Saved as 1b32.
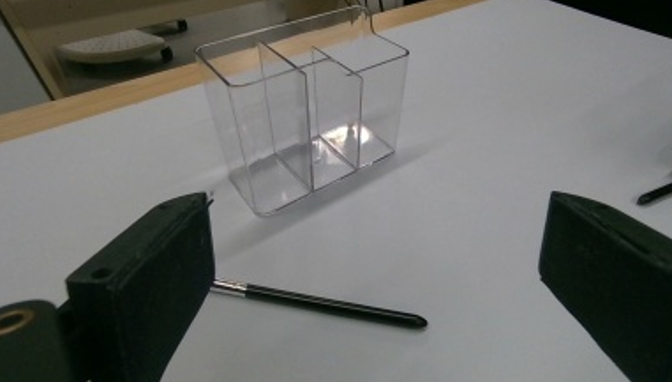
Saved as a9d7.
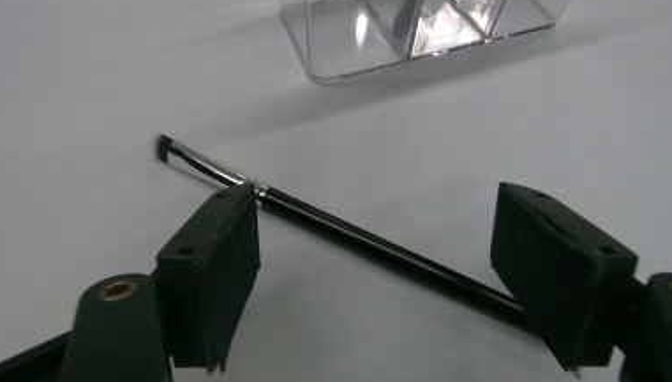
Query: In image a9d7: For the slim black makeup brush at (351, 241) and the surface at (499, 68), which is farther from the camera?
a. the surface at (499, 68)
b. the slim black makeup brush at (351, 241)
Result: a
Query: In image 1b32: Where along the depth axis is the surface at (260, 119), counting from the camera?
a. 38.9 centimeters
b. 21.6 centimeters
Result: b
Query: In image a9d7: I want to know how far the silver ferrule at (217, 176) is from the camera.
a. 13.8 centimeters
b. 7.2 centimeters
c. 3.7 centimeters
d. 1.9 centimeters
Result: a
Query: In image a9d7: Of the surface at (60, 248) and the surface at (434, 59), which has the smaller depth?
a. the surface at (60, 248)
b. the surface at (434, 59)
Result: a
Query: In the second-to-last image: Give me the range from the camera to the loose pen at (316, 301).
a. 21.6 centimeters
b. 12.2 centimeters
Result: a
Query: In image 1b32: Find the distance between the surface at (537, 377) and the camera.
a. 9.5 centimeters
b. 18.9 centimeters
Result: b
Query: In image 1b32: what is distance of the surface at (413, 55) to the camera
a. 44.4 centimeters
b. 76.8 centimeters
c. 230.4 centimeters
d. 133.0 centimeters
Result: a
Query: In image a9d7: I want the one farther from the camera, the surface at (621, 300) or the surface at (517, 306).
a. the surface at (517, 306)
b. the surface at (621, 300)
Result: a
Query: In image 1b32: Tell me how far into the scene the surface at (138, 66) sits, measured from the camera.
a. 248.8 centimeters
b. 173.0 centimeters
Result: b
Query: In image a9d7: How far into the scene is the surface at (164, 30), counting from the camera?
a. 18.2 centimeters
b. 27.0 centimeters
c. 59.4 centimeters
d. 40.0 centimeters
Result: a
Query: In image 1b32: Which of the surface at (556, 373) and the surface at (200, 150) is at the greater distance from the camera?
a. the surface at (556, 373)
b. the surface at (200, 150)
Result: b
